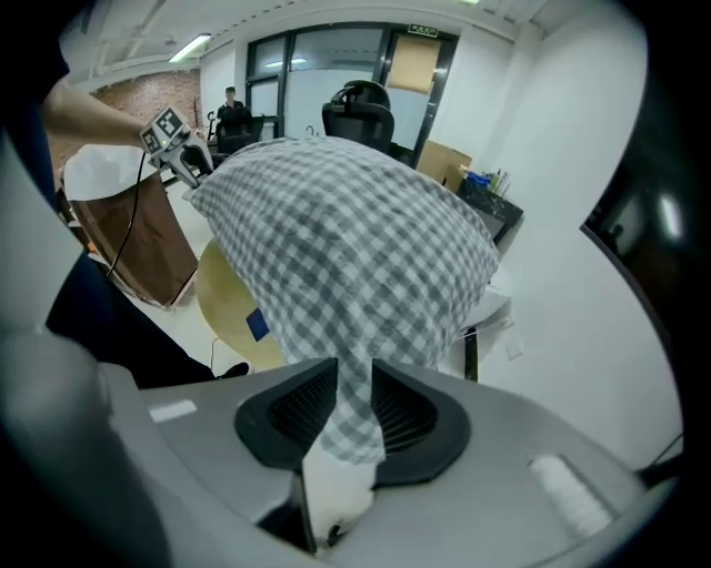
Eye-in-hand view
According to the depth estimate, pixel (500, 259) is 39.1 inches from the camera.
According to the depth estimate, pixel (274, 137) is 97.3 inches from the camera.
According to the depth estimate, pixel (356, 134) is 25.3 inches from the camera.
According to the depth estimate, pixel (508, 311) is 30.2 inches from the camera.
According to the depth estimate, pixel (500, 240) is 40.7 inches from the camera.
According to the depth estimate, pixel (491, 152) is 50.3 inches from the camera.
